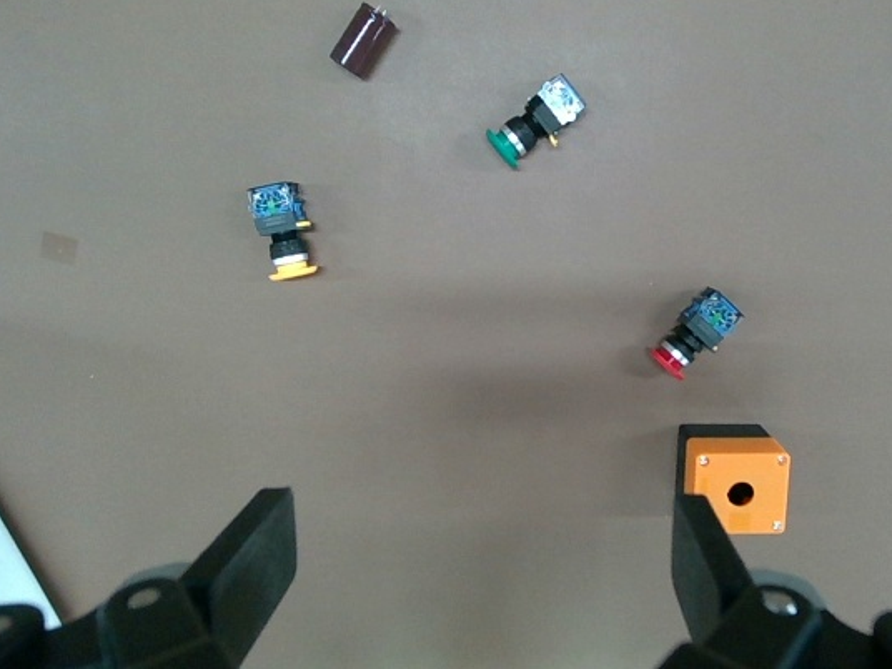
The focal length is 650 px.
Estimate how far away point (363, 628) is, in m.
0.609
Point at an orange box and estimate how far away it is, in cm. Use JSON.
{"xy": [733, 465], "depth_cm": 52.1}
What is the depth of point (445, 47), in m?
0.525
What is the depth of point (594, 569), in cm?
60.0
